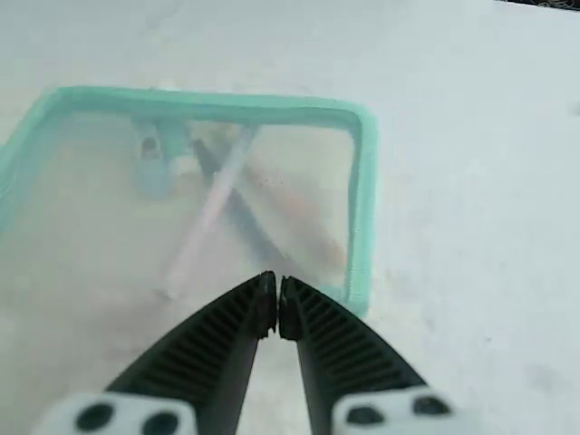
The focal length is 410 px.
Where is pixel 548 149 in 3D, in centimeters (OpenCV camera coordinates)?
(20.4, -5.5, 33.5)

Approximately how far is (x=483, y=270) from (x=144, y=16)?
34.5 cm

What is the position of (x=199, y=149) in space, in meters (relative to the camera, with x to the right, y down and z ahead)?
(-0.071, -0.048, 0.290)

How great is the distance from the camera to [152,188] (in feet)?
0.876

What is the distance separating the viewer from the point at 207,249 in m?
0.251

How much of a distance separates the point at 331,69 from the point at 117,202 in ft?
0.692

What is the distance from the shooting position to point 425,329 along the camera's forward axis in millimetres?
237

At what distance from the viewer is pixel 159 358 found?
0.092 metres

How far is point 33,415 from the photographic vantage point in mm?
190

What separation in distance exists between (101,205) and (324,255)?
0.469 ft

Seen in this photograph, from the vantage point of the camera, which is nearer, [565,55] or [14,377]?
[14,377]

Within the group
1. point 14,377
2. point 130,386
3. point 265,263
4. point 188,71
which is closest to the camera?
point 130,386

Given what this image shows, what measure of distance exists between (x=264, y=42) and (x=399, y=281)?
9.59 inches

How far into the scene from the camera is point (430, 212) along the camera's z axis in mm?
285

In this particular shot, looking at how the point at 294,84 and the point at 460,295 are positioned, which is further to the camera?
the point at 294,84

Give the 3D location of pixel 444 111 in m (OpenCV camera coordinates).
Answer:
(0.123, -0.090, 0.348)

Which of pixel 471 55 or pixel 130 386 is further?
pixel 471 55

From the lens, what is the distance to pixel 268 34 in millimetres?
371

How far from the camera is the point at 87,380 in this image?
0.662ft

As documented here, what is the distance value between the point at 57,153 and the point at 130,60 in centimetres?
10.5

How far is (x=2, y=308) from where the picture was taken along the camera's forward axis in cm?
21.4

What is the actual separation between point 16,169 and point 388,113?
271 millimetres

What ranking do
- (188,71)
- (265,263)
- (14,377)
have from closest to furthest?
1. (14,377)
2. (265,263)
3. (188,71)
